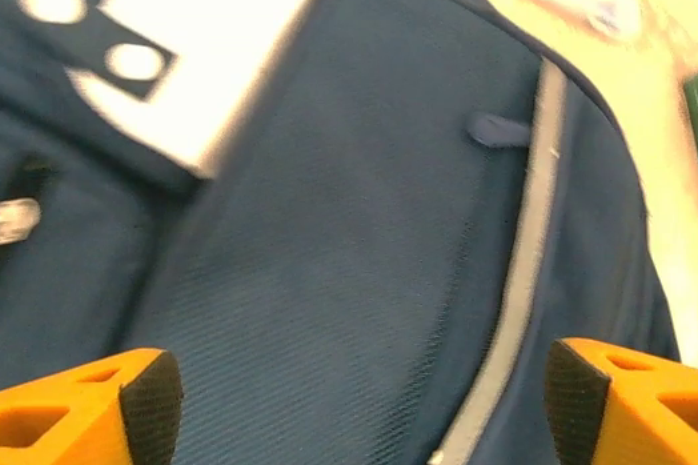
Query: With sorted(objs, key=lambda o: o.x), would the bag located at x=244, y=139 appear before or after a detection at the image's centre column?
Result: before
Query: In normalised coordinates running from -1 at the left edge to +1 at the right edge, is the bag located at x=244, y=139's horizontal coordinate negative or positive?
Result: negative
